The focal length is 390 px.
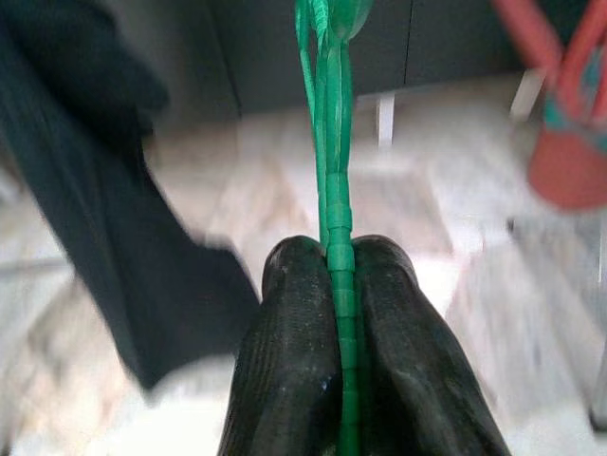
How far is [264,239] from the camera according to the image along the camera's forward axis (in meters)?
0.994

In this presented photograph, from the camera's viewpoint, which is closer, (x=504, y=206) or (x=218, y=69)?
(x=218, y=69)

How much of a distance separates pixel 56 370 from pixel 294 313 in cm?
100.4

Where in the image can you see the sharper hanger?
(337, 218)

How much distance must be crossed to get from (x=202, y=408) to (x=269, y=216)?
490 mm

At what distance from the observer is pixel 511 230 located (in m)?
0.931

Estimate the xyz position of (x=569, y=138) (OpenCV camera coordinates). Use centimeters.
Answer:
(54.0, -18.4, 79.7)

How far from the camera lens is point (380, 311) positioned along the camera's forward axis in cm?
6.4

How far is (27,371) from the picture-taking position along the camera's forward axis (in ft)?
2.796

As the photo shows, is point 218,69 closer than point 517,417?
No

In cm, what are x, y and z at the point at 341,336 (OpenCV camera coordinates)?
(0.6, 2.0, 7.0)

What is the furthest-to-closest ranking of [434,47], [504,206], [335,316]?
1. [504,206]
2. [434,47]
3. [335,316]

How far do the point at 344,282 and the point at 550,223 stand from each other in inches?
40.61

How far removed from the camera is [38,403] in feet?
2.652

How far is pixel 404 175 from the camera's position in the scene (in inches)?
42.33

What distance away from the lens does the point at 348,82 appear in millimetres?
97

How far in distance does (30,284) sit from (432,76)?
1.113 meters

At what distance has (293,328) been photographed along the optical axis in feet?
0.197
